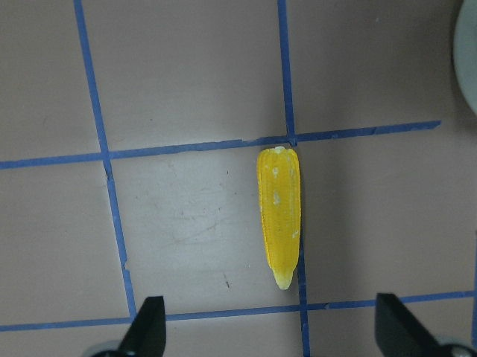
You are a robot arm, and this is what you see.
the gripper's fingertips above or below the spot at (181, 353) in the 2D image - Above.
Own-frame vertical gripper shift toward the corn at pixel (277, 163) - Up.
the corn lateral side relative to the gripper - Right.
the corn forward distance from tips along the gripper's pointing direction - 9.2 in.
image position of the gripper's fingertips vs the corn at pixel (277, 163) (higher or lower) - Lower.
